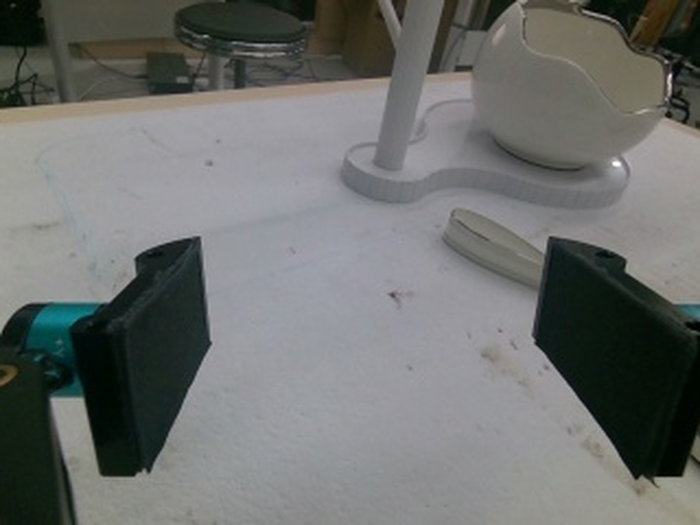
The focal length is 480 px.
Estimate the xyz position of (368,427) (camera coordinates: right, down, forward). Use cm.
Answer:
(0.7, 6.0, 17.3)

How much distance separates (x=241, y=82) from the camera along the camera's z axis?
4.000 ft

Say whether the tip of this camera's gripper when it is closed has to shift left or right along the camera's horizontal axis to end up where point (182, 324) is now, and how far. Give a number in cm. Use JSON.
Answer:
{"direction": "left", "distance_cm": 3.6}

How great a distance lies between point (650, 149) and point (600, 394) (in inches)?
18.68

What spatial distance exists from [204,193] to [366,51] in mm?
2462

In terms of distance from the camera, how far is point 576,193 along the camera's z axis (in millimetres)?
332

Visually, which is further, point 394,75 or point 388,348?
point 394,75

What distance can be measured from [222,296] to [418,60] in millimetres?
172

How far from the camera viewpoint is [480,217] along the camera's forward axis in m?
0.271

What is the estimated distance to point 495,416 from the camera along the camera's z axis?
187 mm

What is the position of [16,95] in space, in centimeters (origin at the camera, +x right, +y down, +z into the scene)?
(-116.2, -58.3, 159.3)

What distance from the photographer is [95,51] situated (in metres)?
2.085

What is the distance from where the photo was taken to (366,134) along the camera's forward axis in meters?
0.381

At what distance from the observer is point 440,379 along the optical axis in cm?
19.6

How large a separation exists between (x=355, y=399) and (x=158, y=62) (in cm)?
233.7

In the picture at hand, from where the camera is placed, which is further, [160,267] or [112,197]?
[112,197]

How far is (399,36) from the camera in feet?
0.894

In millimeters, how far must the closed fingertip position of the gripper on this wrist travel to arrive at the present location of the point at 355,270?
129

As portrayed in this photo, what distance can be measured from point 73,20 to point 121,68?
0.666m

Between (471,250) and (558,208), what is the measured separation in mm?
112

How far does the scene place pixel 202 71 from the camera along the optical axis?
82.40 inches

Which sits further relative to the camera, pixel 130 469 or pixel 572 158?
pixel 572 158

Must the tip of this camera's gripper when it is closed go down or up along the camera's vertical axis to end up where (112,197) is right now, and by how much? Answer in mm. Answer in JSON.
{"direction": "up", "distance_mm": 43}

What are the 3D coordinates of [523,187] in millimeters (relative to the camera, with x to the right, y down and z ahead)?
(119, -52, 332)

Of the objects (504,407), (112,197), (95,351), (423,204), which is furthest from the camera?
(423,204)

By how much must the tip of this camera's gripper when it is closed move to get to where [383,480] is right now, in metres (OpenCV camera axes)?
(0.006, 0.065, 0.044)

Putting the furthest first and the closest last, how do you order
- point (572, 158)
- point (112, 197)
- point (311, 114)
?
point (311, 114) → point (572, 158) → point (112, 197)
